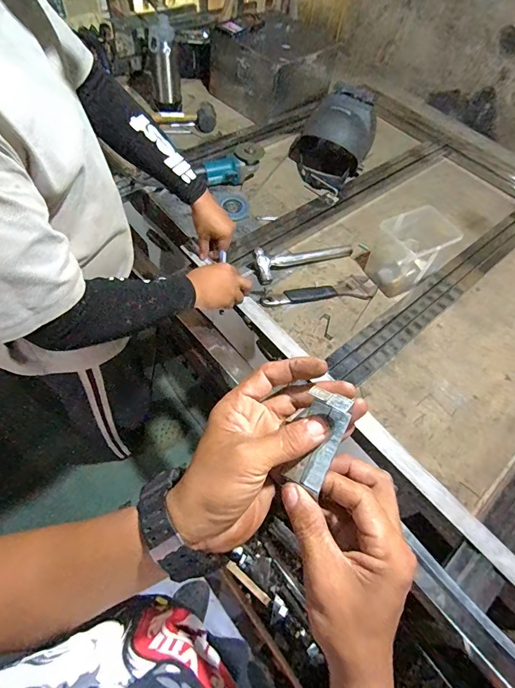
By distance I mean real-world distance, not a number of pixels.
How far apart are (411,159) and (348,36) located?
1336 millimetres

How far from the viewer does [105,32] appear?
3.706ft

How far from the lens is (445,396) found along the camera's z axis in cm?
82.5

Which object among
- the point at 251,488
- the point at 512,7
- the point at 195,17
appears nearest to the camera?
the point at 251,488

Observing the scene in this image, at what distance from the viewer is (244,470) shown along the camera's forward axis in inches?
10.13

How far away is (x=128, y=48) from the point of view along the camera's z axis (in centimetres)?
126.3

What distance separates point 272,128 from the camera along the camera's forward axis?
4.122ft

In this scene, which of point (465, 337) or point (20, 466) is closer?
point (465, 337)

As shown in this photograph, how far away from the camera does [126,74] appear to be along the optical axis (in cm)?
134.2

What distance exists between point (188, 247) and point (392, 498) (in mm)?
768

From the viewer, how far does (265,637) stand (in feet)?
3.81

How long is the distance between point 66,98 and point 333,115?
2.678 feet

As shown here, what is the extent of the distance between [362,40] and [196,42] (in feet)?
3.86

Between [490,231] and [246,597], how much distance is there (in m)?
1.32

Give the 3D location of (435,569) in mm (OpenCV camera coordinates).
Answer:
(273, 347, 597)

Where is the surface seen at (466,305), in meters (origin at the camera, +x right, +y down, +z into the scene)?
(0.523, -0.096, 0.970)

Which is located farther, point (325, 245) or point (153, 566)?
point (325, 245)

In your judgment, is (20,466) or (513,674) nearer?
(513,674)

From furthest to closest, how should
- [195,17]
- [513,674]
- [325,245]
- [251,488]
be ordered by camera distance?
[195,17] > [325,245] > [513,674] > [251,488]

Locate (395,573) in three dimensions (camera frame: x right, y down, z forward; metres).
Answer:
(0.089, 0.147, 0.249)

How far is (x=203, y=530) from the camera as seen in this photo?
264 mm

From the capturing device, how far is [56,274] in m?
0.45

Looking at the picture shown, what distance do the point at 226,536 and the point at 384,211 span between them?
3.546ft
